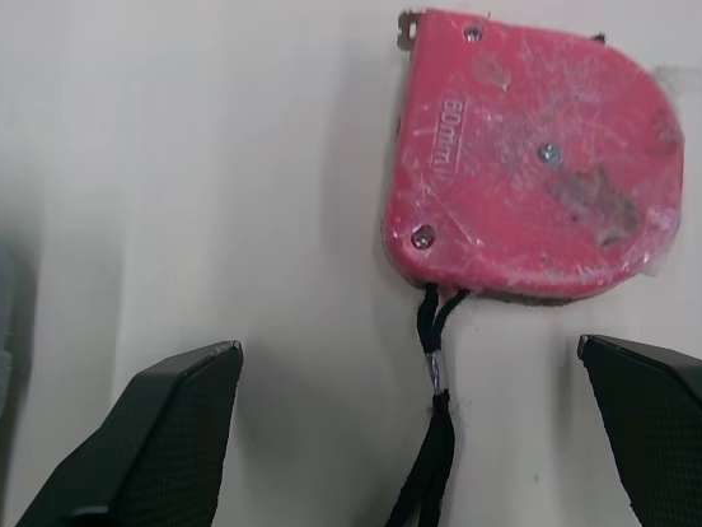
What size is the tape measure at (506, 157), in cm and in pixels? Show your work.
Real size ~ 6.0 cm
Edge pixels: (396, 146), (683, 177)
Size in the image = sqrt((683 - 396)**2 + (177 - 146)**2) = 289 px
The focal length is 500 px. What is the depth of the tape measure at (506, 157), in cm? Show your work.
Depth = focal length * real size / size in the image = 500 * 6.0 / 289 = 10.4 cm
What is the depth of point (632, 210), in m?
0.10
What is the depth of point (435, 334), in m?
0.11
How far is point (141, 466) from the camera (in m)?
0.06
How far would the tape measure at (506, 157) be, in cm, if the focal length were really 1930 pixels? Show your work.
Depth = focal length * real size / size in the image = 1930 * 6.0 / 289 = 40.1 cm
